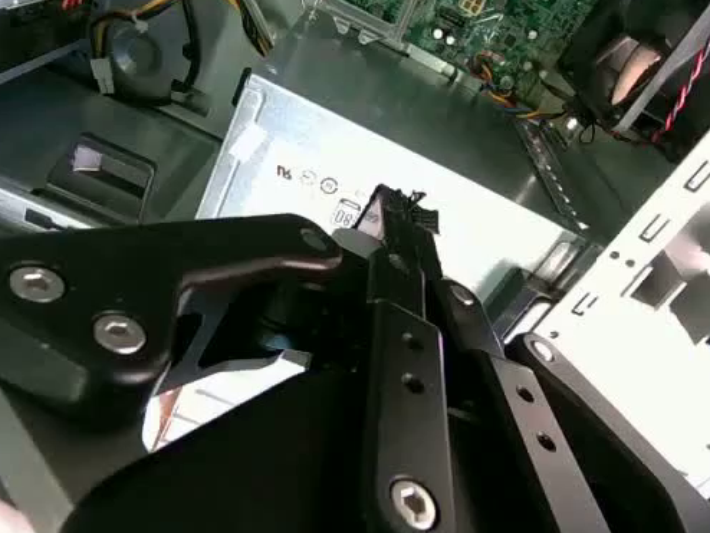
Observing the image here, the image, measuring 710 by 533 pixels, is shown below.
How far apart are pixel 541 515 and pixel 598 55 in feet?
0.748

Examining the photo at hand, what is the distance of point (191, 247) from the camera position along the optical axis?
0.096 meters

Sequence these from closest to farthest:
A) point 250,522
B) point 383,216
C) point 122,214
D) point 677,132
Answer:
point 250,522
point 383,216
point 677,132
point 122,214

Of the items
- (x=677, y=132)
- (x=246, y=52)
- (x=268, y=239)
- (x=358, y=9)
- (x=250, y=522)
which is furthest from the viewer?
(x=246, y=52)

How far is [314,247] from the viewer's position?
0.378 ft

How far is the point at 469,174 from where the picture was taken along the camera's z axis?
8.26 inches

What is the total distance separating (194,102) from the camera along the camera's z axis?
349mm

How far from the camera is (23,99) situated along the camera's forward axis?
30.1cm

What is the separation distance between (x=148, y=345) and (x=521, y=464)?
0.052m

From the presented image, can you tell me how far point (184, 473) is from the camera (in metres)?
0.064

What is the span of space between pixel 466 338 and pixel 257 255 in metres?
0.042

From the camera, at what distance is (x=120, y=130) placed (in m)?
0.322

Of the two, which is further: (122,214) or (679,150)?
(122,214)

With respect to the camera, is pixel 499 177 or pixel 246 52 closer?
pixel 499 177

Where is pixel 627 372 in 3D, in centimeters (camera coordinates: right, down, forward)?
(22.0, 8.6, 45.3)

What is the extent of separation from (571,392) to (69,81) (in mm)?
341

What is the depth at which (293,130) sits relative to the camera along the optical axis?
0.200 m

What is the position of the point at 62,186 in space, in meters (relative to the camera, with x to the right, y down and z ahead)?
(-0.112, -0.031, 0.218)

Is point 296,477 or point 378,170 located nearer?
point 296,477

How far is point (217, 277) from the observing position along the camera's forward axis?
94 millimetres

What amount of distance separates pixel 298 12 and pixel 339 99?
0.137 metres

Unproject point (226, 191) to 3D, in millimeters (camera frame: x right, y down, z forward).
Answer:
(-48, -28, 215)

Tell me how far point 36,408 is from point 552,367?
89 millimetres
